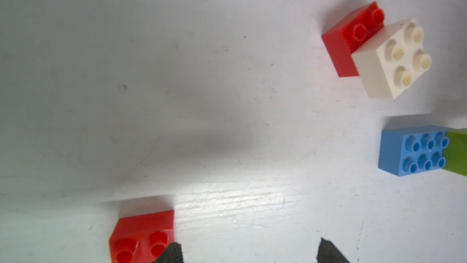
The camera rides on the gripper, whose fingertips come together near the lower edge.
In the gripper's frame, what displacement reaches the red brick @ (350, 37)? Right: 0.060 meters, up: 0.079 meters, forward: 0.076 meters.
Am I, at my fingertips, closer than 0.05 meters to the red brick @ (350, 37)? No.
